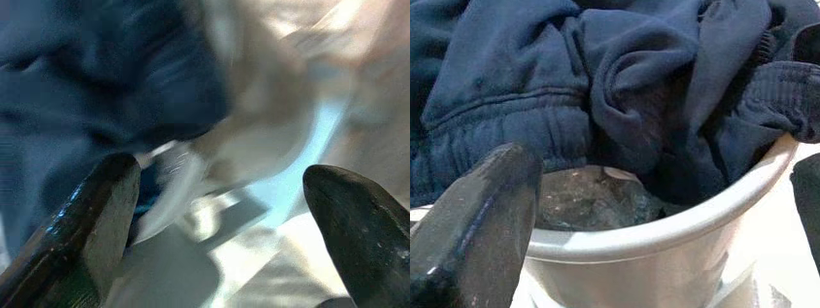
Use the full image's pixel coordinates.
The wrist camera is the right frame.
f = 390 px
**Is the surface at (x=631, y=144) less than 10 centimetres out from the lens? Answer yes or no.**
No.

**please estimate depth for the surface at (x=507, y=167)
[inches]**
Approx. 3.4 inches.

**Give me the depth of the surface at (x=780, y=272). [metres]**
Approx. 0.804 metres.

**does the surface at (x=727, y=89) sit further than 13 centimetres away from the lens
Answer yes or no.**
Yes.

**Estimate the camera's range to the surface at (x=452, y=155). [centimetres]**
Approx. 21.9 centimetres.

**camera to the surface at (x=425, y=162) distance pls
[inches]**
Approx. 8.9 inches.

